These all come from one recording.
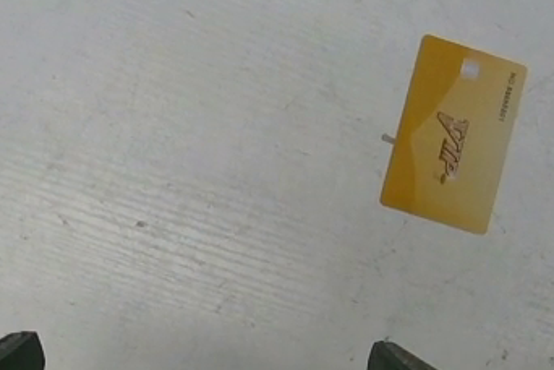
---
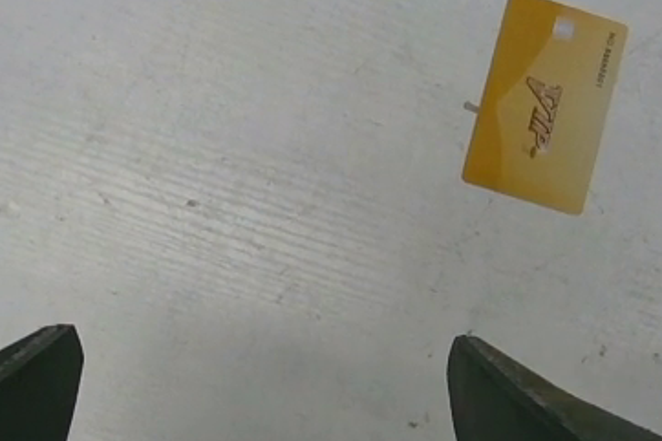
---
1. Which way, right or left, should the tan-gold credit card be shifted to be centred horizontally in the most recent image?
left
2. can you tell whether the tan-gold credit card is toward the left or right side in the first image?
right
